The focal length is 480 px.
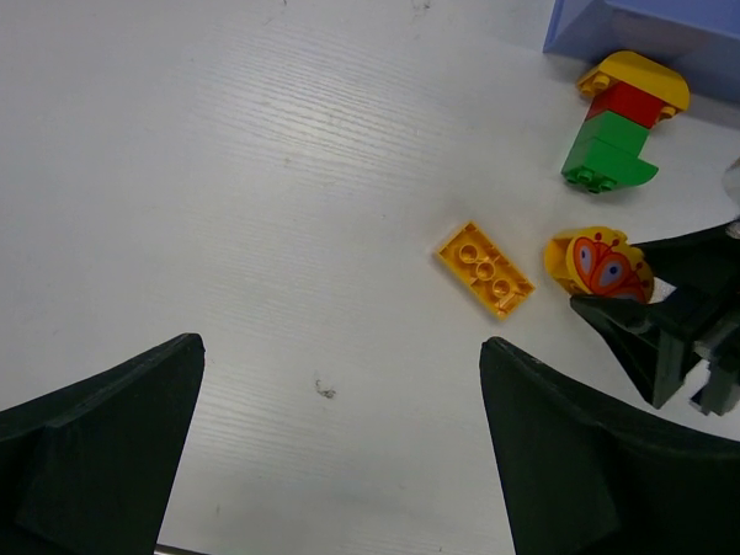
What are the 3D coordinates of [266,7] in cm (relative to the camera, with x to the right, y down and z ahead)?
(-6.9, -18.1, 32.3)

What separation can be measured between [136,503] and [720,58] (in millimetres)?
372

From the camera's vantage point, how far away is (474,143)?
1.101 ft

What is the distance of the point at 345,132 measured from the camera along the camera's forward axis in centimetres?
33.0

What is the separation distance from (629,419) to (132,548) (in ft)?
0.342

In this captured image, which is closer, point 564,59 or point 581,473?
point 581,473

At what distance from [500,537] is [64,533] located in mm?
342

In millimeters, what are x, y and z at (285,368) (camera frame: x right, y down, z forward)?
(-59, 64, 333)

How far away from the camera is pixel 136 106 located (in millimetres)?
320

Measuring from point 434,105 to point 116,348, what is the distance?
276 millimetres

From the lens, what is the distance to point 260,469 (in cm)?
33.5

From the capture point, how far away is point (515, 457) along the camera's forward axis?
0.115 meters

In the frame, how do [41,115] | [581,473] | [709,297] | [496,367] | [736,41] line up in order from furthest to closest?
[41,115] → [736,41] → [709,297] → [496,367] → [581,473]

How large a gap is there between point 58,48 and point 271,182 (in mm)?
167

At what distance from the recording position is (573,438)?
85 mm

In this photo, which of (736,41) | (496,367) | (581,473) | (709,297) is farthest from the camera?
(736,41)

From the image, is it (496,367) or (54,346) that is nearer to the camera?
(496,367)

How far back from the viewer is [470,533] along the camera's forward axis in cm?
34.7

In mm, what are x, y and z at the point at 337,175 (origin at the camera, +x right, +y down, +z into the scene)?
(-22, -70, 331)

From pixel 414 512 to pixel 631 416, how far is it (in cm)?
29.7

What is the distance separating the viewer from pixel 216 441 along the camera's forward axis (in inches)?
13.09

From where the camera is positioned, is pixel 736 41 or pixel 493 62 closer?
pixel 736 41

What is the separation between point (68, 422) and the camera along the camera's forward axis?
78mm
